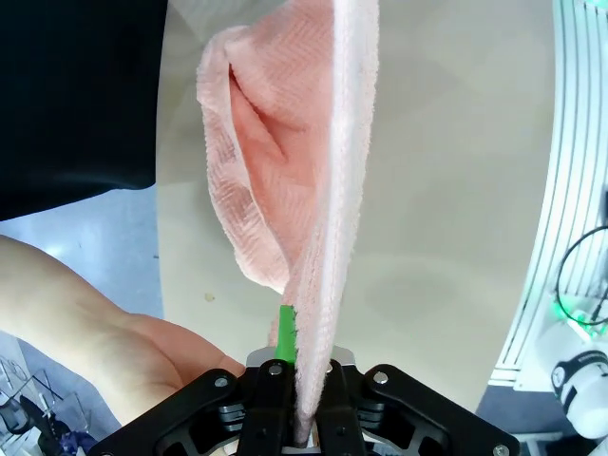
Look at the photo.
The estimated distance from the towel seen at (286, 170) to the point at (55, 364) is 296.6 cm.
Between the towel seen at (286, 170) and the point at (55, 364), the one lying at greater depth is the point at (55, 364).
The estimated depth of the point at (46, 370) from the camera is 229.9 cm.
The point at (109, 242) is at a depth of 172.7 cm.
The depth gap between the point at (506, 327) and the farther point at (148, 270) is 123.9 cm.
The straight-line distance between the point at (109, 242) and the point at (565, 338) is 201.1 cm.
